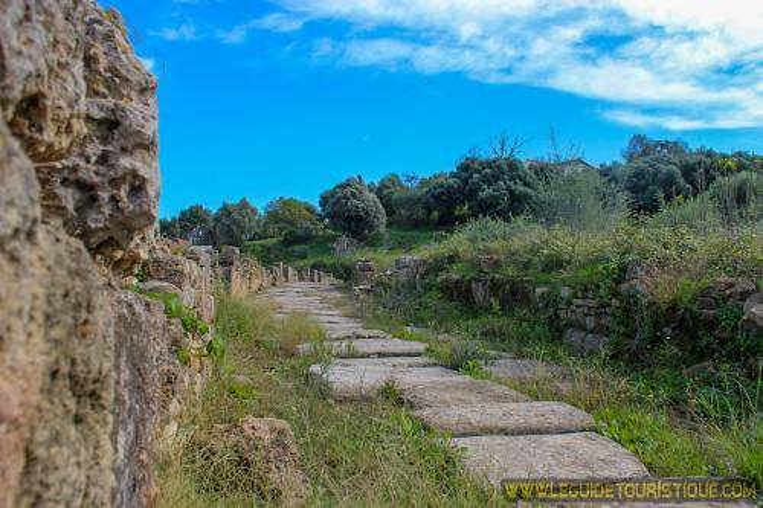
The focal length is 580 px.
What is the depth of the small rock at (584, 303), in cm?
593.2
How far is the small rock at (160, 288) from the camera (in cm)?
322.7
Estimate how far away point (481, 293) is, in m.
8.426
